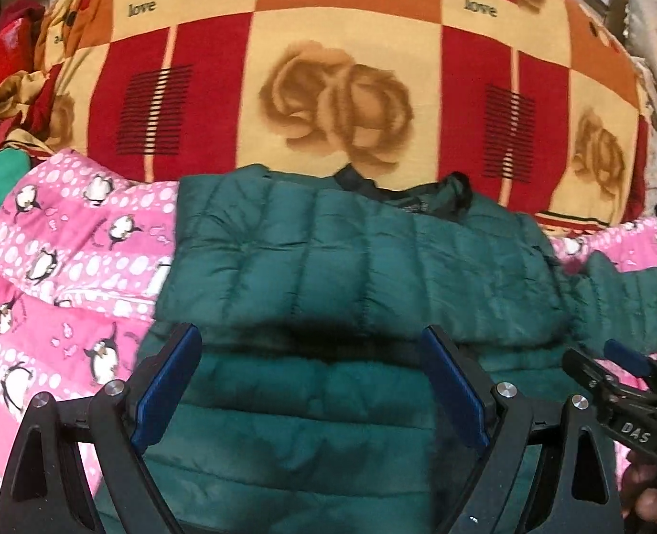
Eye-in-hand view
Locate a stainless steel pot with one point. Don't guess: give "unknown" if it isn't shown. unknown
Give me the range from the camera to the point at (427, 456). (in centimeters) The depth is 16.0 centimeters.
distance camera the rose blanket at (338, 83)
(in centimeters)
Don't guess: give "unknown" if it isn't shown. Close to 32.2 centimeters.
